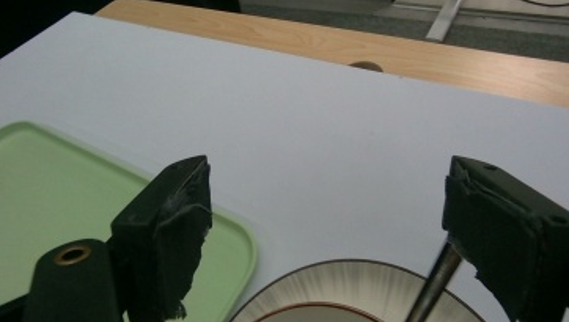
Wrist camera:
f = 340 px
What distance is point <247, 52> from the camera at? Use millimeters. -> Approximately 445 mm
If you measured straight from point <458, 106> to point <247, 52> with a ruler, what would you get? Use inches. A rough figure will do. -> Approximately 10 in
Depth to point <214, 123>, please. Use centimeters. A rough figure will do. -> Approximately 37 cm
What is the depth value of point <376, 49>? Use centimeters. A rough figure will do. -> Approximately 43 cm
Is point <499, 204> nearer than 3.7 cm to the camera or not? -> No
